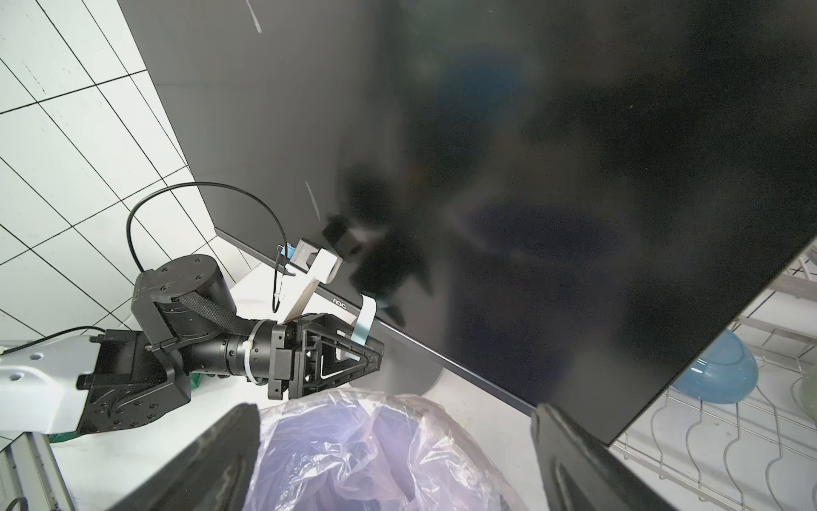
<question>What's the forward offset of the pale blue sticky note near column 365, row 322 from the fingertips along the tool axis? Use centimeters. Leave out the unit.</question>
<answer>20.1</answer>
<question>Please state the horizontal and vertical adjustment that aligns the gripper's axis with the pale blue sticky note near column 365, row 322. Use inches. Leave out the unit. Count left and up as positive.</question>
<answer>1.6, -4.9</answer>
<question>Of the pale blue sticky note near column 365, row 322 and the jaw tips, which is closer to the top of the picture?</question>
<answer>the pale blue sticky note near column 365, row 322</answer>
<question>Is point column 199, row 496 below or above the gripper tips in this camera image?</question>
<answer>below</answer>
